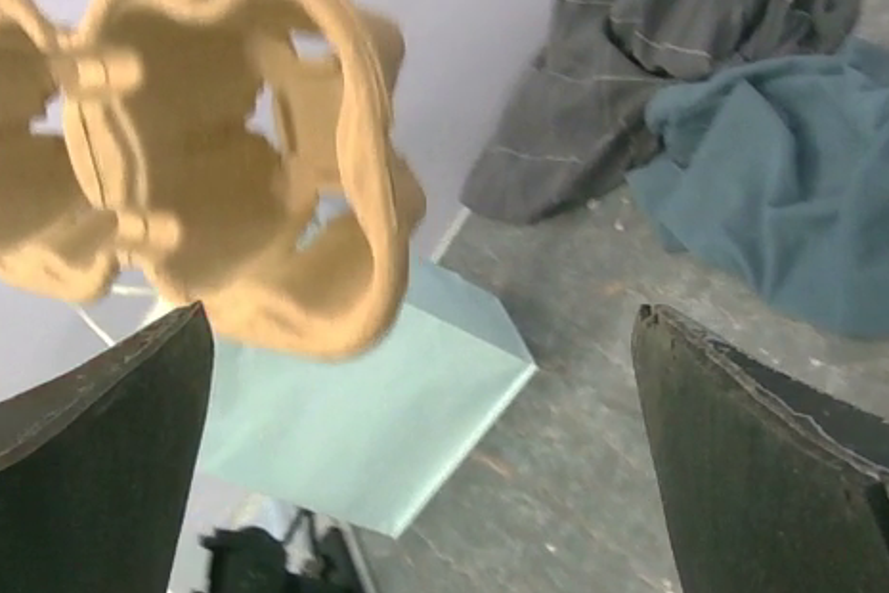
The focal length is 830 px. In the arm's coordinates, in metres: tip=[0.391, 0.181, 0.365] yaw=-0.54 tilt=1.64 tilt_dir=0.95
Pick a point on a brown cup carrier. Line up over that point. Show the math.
Brown cup carrier: pixel (161, 192)
Going straight down, the gripper lands: right of the image
Error right in the image ~ -0.078 m
Error up in the image ~ 0.078 m
Image right, in the arm's axes = (cos(yaw), sin(yaw)) = (cos(-0.54), sin(-0.54)) = (0.858, -0.514)
Image up, in the arm's axes = (-sin(yaw), cos(yaw)) = (0.514, 0.858)
Move = error right * image right + error up * image up = -0.078 * (0.858, -0.514) + 0.078 * (0.514, 0.858) = (-0.027, 0.107) m
Goal = tip + move = (0.391, 0.181) + (-0.027, 0.107) = (0.364, 0.288) m
Length of the move = sqrt((-0.027)**2 + 0.107**2) = 0.110 m
Already lined up (within 0.02 m)? 0.110 >= 0.02, so no
